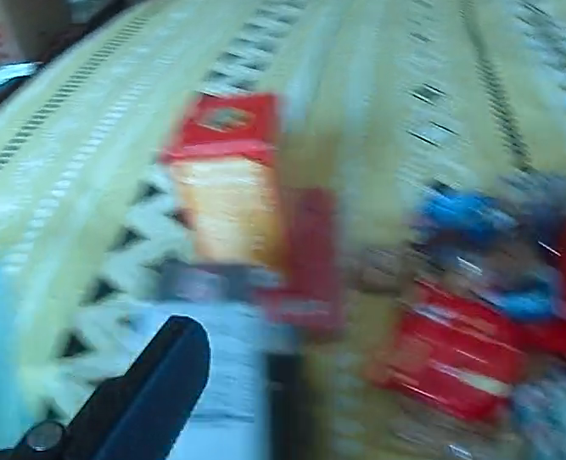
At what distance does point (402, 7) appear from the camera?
93.3cm

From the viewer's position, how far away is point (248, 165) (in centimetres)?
33.8

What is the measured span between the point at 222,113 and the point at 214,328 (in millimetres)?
183

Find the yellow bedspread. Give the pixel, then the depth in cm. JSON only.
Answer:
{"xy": [513, 69], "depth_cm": 66.6}

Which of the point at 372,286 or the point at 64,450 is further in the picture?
the point at 372,286

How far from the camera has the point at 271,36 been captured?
904 mm

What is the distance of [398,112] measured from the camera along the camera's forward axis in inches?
24.56

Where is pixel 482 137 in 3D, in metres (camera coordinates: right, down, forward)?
(0.225, -0.106, 0.554)

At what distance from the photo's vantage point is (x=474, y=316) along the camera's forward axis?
31.8cm

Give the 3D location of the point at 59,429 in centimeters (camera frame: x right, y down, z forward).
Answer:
(-4.0, 3.4, 8.0)

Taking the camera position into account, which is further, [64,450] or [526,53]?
[526,53]

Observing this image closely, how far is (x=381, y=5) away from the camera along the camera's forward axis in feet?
3.142

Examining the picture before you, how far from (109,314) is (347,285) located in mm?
216

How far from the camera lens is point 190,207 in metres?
0.370

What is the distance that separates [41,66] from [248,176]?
152.0cm

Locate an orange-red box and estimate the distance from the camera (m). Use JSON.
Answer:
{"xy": [229, 179], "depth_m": 0.347}

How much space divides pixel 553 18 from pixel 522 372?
76.4 centimetres

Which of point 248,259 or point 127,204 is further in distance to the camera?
point 127,204

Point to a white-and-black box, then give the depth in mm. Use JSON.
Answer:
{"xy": [225, 451], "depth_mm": 194}

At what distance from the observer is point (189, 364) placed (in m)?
0.104
